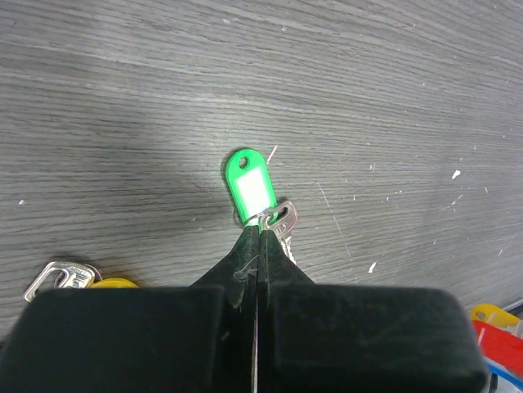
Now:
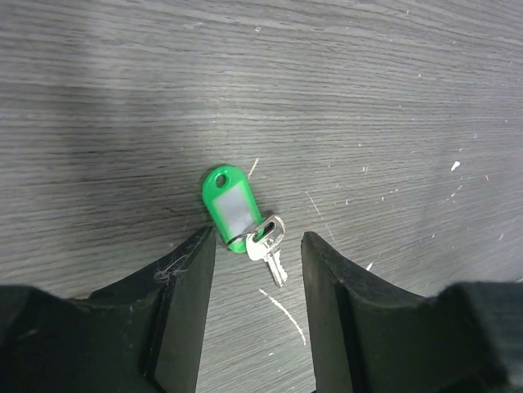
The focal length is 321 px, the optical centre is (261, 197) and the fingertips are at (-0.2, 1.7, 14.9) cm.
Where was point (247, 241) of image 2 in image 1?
[262, 223]
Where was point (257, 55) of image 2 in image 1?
[282, 51]
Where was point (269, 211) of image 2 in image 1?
[283, 197]
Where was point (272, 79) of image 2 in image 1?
[293, 74]
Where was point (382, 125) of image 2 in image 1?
[388, 127]
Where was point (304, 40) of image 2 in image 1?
[323, 42]
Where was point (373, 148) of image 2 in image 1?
[380, 148]
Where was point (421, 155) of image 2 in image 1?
[424, 160]
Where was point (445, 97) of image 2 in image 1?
[447, 107]
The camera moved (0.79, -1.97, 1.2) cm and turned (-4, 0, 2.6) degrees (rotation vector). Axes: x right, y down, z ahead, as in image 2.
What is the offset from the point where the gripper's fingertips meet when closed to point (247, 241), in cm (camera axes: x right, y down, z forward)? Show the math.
Same point in image 1: (262, 223)
Lens distortion: small
With the camera's turn undone = (262, 223) rotated by (4, 0, -2.6) degrees = (263, 200)
Parallax in y = 200 - 241 = -41 px
Pixels from centre = 200 - 197 = 3 px
Depth = (focal length * move down - pixels from centre * move ahead) / parallax = (321 * (-1.97) - 3 * 1.2) / (-41) = (-632.37 - 3.6) / (-41) = -635.97 / (-41) = 15.5 cm
Right of the camera = (x - centre x) * depth / focal length = (247 - 261) * 15.5 / 321 = -0.7 cm
Down from the camera = (y - centre y) * depth / focal length = (241 - 197) * 15.5 / 321 = 2.1 cm
From the fingertips = (right, down, depth) - fingertips = (-0.7, 2.1, 15.5) - (-0.2, 1.7, 14.9) = (-0.5, 0.4, 0.6) cm
Would the fingertips close on that exact spot? yes
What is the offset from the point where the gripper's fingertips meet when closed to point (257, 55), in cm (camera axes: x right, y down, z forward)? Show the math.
Same point in image 1: (282, 51)
Lens distortion: small
With the camera's turn undone = (282, 51) rotated by (4, 0, -2.6) degrees = (275, 22)
Parallax in y = 22 - 55 = -33 px
Pixels from centre = 22 - 197 = -175 px
Depth = (focal length * move down - pixels from centre * move ahead) / parallax = (321 * (-1.97) - (-175) * 1.2) / (-33) = (-632.37 - (-210)) / (-33) = -422.37 / (-33) = 12.8 cm
Right of the camera = (x - centre x) * depth / focal length = (257 - 261) * 12.8 / 321 = -0.2 cm
Down from the camera = (y - centre y) * depth / focal length = (55 - 197) * 12.8 / 321 = -5.7 cm
From the fingertips = (right, down, depth) - fingertips = (-0.2, -5.7, 12.8) - (-0.2, 1.7, 14.9) = (0.0, -7.4, -2.1) cm
Would the fingertips close on that exact spot? no
